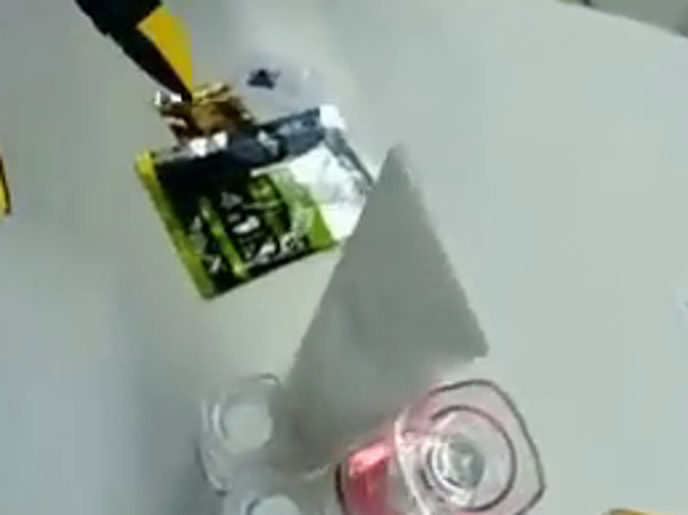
<question>Report the depth value at the white wedge at x=377, y=308. Roughly is fine. Don't use digits.</question>
<answer>sixteen centimetres</answer>
<question>Which is nearer in depth, the spot at x=625, y=6 or the smaller gold foil packet at x=212, y=100?</question>
<answer>the smaller gold foil packet at x=212, y=100</answer>
<question>Which is further off, the spot at x=297, y=140 or the round cap at x=444, y=468?</question>
<answer>the spot at x=297, y=140</answer>
